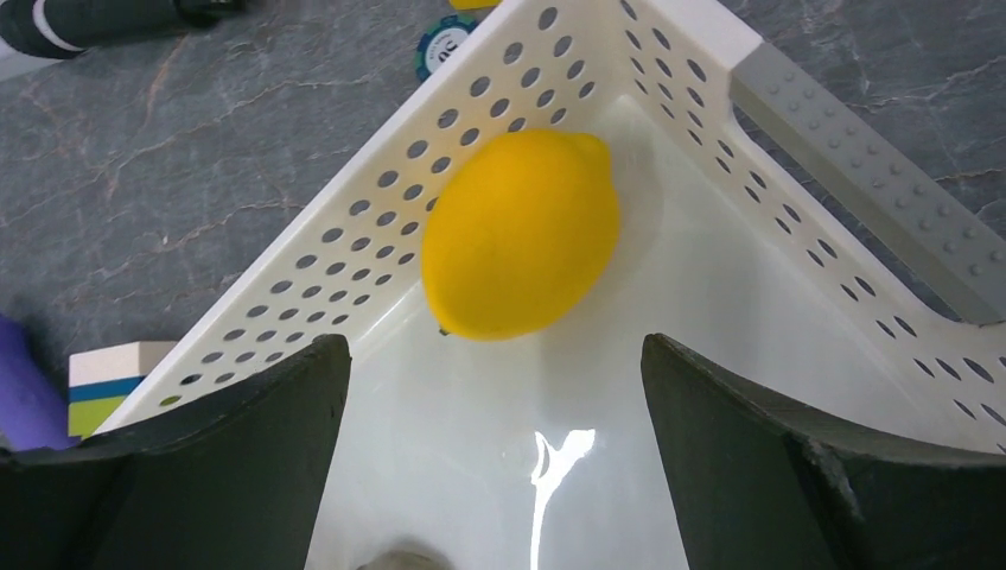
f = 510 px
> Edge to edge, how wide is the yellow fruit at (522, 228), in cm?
7.0 cm.
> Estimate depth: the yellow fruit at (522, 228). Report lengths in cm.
17.0 cm.
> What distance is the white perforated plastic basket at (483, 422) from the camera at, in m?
0.229 m.
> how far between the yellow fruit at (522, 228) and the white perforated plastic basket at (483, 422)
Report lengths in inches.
4.0 in.
